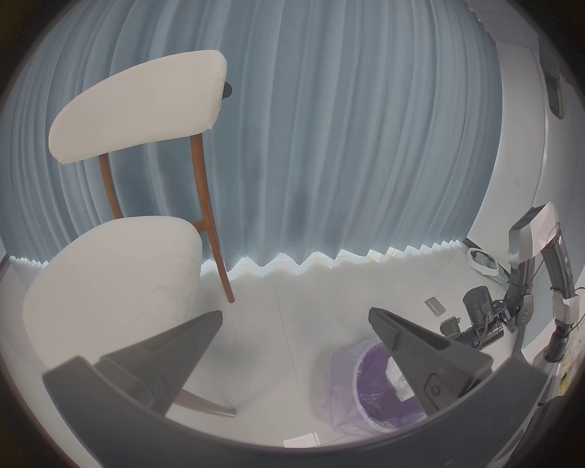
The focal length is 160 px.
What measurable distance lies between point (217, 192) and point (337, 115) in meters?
0.55

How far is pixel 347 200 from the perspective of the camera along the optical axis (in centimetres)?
71.9

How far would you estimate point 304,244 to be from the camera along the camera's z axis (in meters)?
0.75

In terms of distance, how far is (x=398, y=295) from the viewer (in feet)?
2.37

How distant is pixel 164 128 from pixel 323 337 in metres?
0.76

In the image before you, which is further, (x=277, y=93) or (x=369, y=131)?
(x=369, y=131)

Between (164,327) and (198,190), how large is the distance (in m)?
0.33

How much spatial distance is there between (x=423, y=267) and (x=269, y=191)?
117.3 cm

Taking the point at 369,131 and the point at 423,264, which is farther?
the point at 423,264

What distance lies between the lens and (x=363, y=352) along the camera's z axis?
0.28m

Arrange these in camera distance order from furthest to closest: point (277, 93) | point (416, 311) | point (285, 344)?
point (416, 311), point (285, 344), point (277, 93)

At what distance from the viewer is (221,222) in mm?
592

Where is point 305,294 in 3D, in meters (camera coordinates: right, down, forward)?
(0.062, 0.278, 0.705)

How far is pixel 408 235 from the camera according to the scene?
0.98 meters

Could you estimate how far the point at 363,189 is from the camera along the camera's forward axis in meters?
0.78

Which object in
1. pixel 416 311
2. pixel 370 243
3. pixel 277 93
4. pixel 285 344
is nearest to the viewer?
pixel 277 93

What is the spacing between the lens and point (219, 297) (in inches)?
24.73

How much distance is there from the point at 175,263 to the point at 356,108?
0.79 meters

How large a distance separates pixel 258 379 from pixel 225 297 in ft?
1.18

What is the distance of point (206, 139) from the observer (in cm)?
41.3

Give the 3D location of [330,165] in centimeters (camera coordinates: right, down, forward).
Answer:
(16.3, -29.6, 63.8)

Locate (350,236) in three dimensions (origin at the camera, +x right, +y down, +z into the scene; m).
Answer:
(0.352, 0.013, 0.925)

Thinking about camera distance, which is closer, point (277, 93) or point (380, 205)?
point (277, 93)
